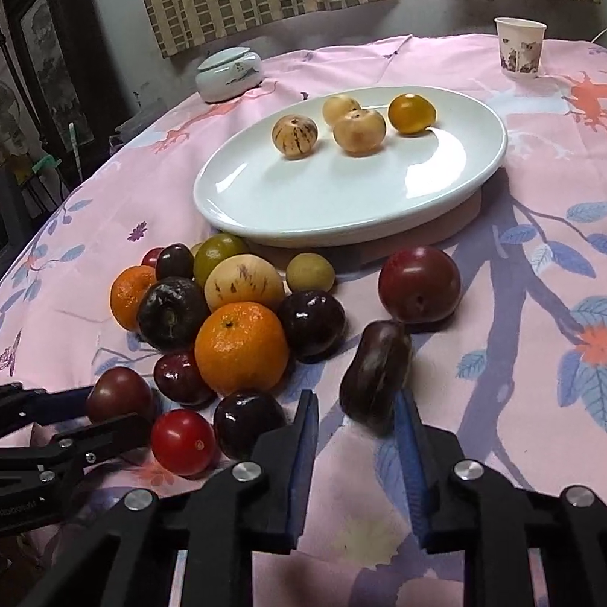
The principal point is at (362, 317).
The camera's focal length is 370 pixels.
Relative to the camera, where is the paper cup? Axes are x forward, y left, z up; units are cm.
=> [36.8, -21.2, 34.3]
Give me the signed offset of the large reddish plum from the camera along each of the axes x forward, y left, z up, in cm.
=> [16.8, -2.7, 1.0]
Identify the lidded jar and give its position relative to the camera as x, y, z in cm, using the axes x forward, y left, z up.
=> [55.1, 23.5, 42.3]
